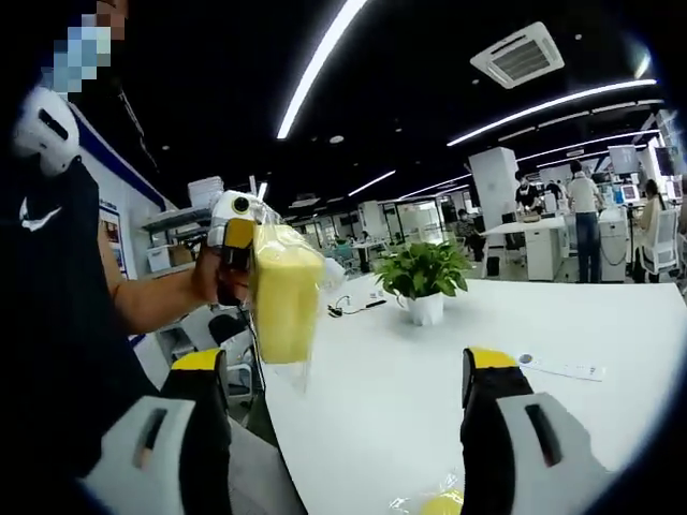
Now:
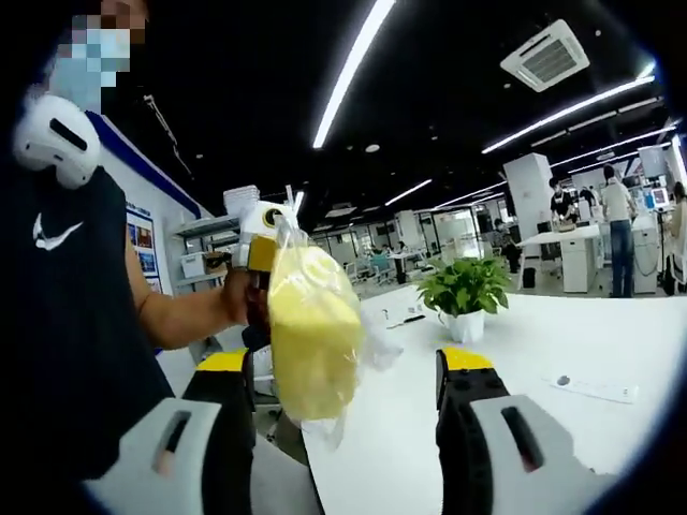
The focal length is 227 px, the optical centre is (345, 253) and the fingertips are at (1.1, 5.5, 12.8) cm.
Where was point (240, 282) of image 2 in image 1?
[212, 264]
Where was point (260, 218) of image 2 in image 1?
[229, 205]
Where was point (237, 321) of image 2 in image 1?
[208, 299]
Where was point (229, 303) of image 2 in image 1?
[200, 284]
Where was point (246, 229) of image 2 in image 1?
[217, 214]
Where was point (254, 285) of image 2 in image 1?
[228, 262]
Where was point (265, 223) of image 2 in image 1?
[234, 210]
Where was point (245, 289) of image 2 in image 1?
[216, 269]
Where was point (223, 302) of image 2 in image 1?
[194, 283]
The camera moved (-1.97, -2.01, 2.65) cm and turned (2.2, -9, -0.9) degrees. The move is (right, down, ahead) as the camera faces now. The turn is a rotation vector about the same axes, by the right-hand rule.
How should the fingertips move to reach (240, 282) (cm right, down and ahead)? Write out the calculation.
Same point in image 1: (212, 264)
Lens distortion: too large to triangulate
Depth by eye ~ 26.0 cm
Right of the camera ~ -13.0 cm
Down from the camera ~ 3.7 cm
Offset = (right, down, depth) - fingertips = (-13.0, 3.7, 26.0) - (1.1, 5.5, 12.8) = (-14.1, -1.8, 13.2) cm
Would the fingertips close on that exact spot? no
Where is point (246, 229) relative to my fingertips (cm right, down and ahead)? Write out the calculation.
Same point in image 1: (217, 214)
Lens distortion: too large to triangulate
Depth by eye ~ 25.6 cm
Right of the camera ~ -12.0 cm
Down from the camera ~ -2.9 cm
Offset = (right, down, depth) - fingertips = (-12.0, -2.9, 25.6) - (1.1, 5.5, 12.8) = (-13.1, -8.4, 12.8) cm
Would the fingertips close on that exact spot? no
